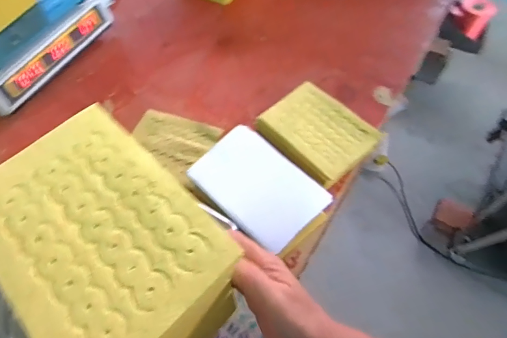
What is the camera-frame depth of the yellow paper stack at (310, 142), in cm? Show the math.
Edge pixels: (278, 101), (358, 165)
True span across the view: about 17.3 cm
Span in the image = sqrt((358 - 278)^2 + (165 - 101)^2) = 102 px
Focal length: about 360 px
Depth = focal length * true span / span in the image = 360 * 17.3 / 102 = 61.1 cm
